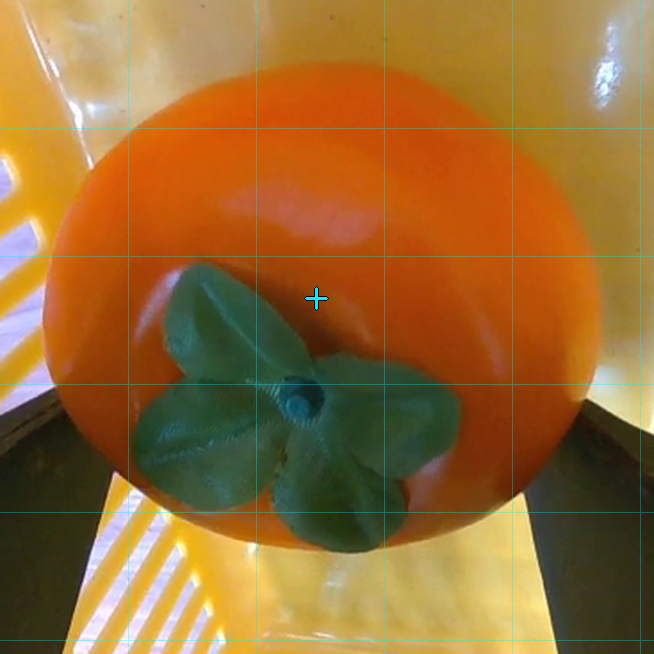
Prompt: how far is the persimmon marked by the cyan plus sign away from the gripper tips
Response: 61 millimetres in a straight line.

